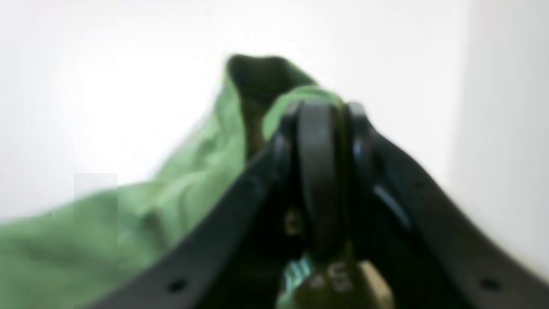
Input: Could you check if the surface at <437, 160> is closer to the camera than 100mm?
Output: no
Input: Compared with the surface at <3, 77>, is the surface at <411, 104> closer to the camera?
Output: yes
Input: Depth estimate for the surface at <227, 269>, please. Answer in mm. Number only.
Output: 66
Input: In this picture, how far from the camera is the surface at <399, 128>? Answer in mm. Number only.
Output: 222
